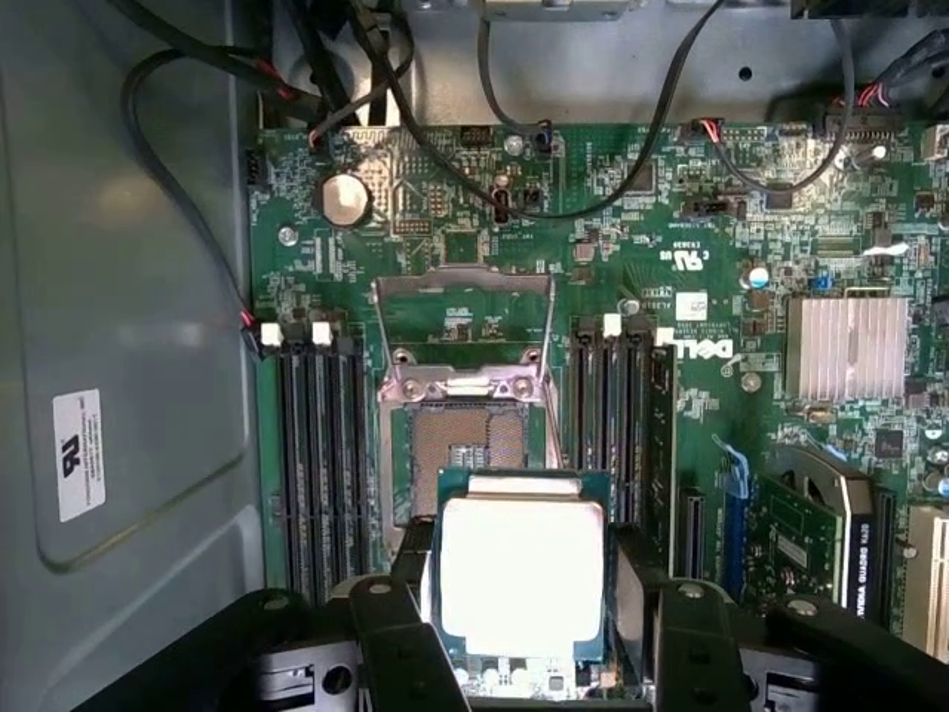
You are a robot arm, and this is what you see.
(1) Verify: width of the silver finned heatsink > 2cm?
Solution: Yes.
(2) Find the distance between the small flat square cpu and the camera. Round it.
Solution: Roughly 14cm.
